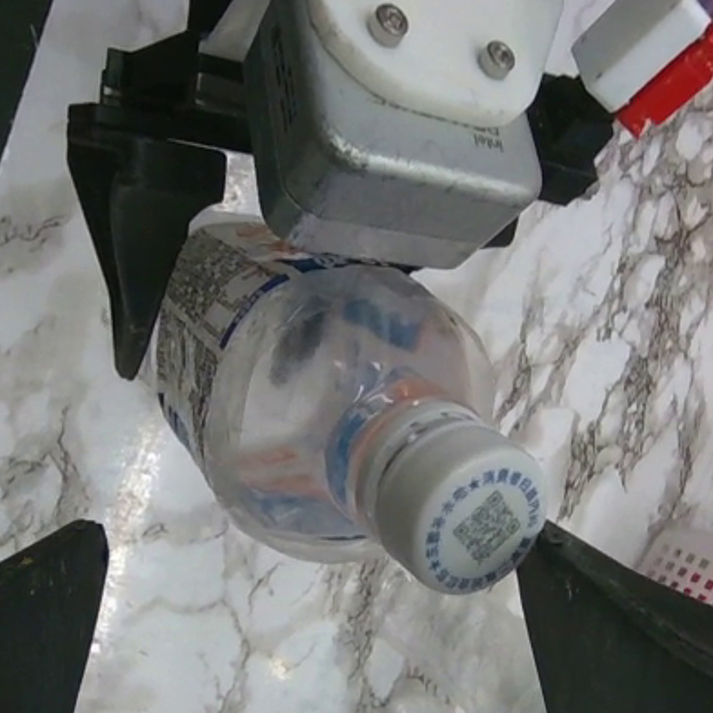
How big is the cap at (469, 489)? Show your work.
Physical size ~ 2.8 cm
Endpoints: (406, 566), (510, 442)
Size in the image = sqrt((510 - 406)**2 + (566 - 442)**2) = 162 px
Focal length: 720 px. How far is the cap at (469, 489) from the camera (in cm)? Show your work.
Depth = focal length * physical size / size in the image = 720 * 2.8 / 162 = 12.4 cm
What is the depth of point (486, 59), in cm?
10.8
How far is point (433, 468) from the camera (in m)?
0.119
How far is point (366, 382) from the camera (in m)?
0.142
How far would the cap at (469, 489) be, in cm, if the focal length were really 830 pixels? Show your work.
Depth = focal length * physical size / size in the image = 830 * 2.8 / 162 = 14.3 cm
